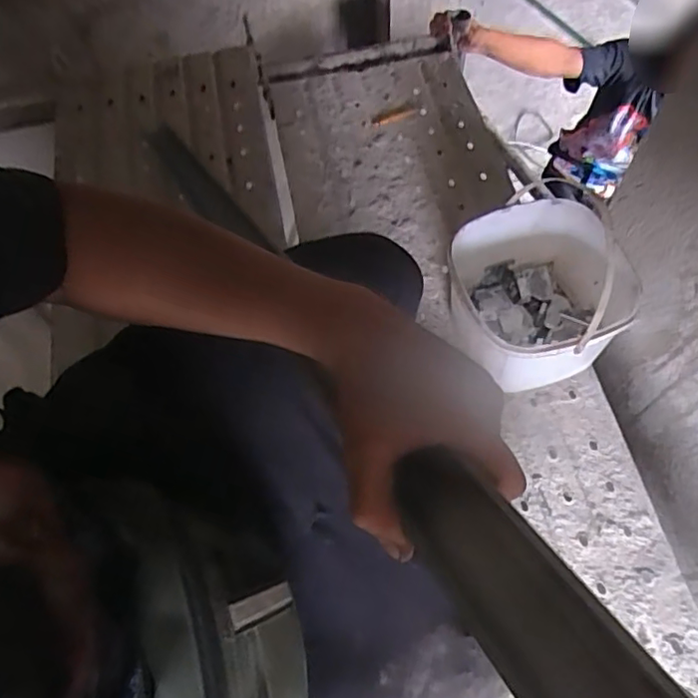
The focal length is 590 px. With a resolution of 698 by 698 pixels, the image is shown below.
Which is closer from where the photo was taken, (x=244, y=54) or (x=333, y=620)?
(x=333, y=620)

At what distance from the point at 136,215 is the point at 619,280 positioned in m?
0.641

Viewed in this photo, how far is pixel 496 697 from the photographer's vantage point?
574mm

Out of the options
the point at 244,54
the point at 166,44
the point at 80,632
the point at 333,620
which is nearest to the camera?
the point at 80,632

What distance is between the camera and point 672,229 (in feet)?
2.794

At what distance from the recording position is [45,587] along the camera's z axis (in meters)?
0.343

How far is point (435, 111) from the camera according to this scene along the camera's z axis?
3.966 feet

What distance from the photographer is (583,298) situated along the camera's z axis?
0.883m

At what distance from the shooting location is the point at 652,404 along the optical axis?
109.6 cm

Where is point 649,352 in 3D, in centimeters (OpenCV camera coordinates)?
(52.2, 0.6, 102.7)

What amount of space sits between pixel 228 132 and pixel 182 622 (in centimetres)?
95.6

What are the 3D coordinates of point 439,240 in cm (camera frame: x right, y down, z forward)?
(15.6, -18.7, 102.3)

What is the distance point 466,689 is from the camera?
0.541 m

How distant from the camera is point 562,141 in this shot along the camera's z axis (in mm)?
2075

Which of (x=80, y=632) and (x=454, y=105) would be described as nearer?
(x=80, y=632)

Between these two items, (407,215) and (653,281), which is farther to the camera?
(407,215)

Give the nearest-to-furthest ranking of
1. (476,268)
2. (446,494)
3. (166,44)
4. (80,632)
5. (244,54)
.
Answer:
(446,494) → (80,632) → (476,268) → (244,54) → (166,44)

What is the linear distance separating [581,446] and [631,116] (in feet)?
4.715

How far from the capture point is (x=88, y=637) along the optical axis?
1.170 ft

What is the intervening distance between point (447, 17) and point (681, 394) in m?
0.911

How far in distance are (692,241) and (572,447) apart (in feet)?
1.087

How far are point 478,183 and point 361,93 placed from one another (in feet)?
1.087

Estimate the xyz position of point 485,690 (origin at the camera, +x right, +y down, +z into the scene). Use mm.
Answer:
(130, 325, 563)
